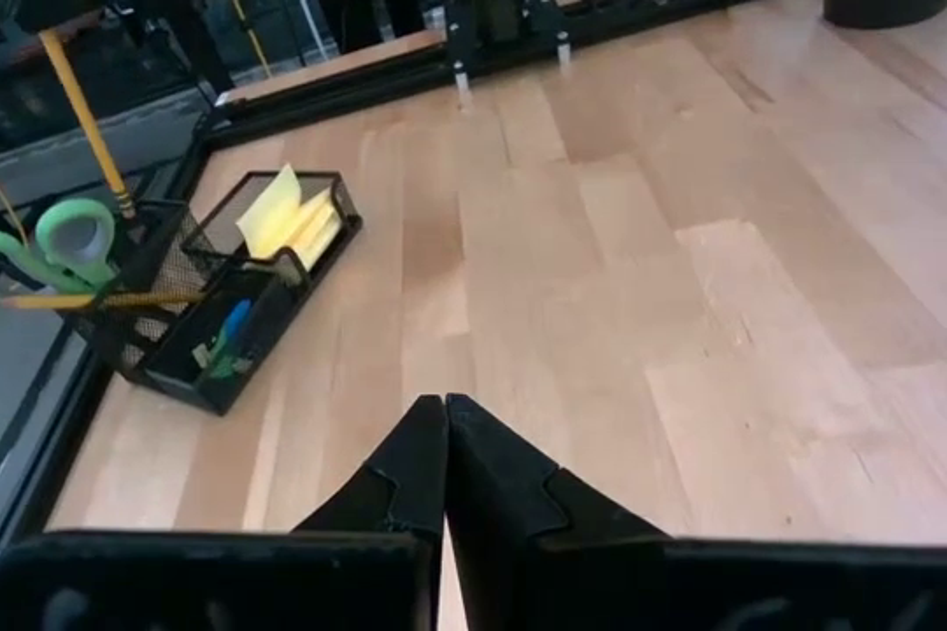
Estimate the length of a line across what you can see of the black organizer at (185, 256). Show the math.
Real size ≈ 13.4 cm
Edges: (139, 209), (292, 320)
Apparent size = sqrt((292 - 139)^2 + (320 - 209)^2) = 189 px
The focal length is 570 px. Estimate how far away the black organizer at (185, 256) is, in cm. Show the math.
Depth = focal length * real size / apparent size = 570 * 13.4 / 189 = 40.4 cm
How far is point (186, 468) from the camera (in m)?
0.36
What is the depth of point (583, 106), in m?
0.51
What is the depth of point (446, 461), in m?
0.08
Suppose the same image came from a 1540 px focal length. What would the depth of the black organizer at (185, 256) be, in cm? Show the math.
Depth = focal length * real size / apparent size = 1540 * 13.4 / 189 = 109.2 cm
